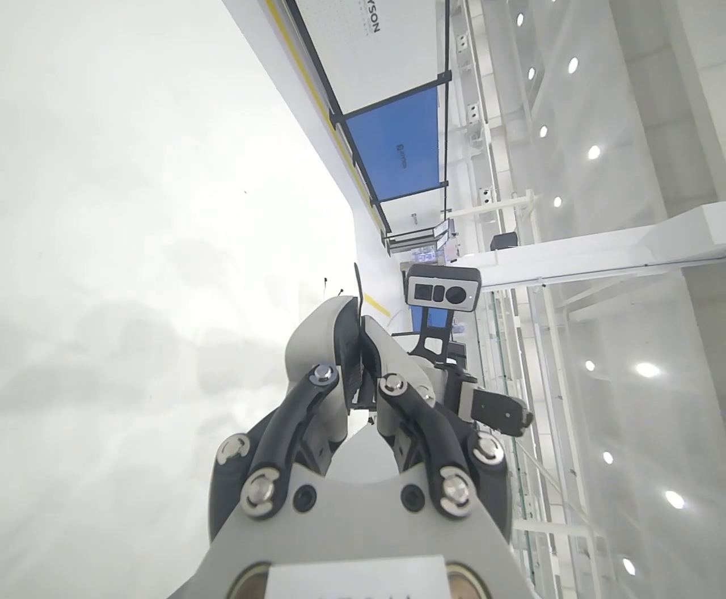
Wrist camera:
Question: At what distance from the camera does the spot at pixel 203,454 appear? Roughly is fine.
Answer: Approximately 22 cm

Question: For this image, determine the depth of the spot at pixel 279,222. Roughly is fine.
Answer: Approximately 38 cm

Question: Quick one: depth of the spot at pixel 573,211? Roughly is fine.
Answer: Approximately 328 cm

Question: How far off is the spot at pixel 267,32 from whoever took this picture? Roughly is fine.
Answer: Approximately 147 cm

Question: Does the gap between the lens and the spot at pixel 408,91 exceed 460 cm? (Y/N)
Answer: N

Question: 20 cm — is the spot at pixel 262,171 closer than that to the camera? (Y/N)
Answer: N

